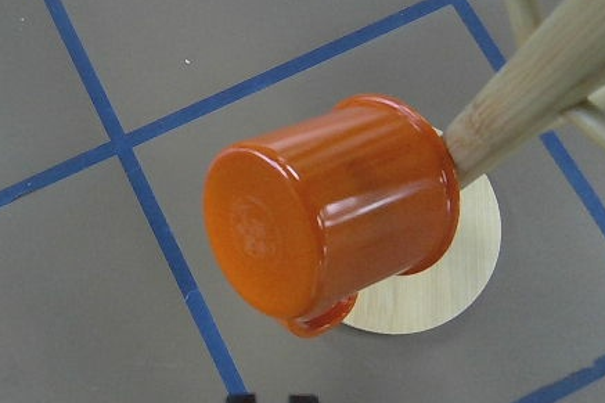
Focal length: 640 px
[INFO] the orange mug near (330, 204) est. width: 2.5 in
